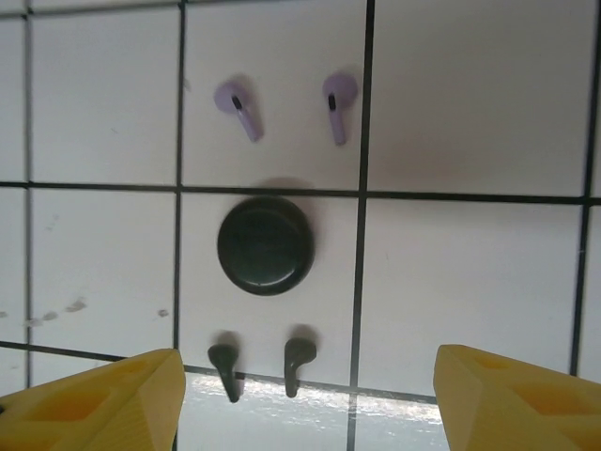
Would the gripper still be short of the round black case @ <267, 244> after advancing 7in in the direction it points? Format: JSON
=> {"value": false}
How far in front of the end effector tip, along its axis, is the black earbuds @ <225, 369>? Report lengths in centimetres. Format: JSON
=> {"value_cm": 7.2}
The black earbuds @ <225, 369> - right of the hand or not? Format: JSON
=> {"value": false}
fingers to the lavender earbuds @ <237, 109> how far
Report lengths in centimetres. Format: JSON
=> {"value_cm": 13.7}
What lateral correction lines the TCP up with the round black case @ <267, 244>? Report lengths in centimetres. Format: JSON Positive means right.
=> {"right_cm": -1.8}
